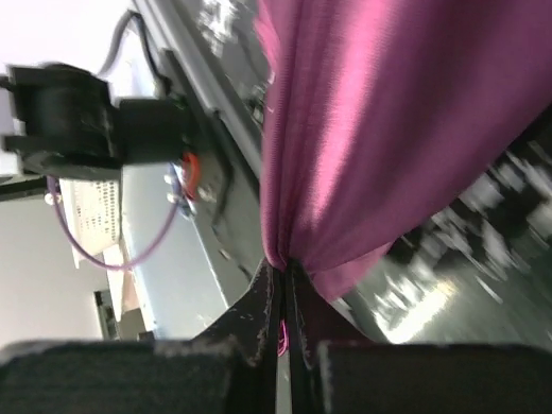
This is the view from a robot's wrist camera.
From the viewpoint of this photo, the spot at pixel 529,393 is 30 millimeters away.
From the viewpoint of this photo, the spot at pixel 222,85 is 340 millimeters away.
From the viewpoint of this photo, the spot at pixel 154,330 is 711 millimeters away.
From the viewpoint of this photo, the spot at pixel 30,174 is 336 millimeters away.
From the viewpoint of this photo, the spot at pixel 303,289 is 108 millimeters away.
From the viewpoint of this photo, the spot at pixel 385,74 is 117 millimeters away.
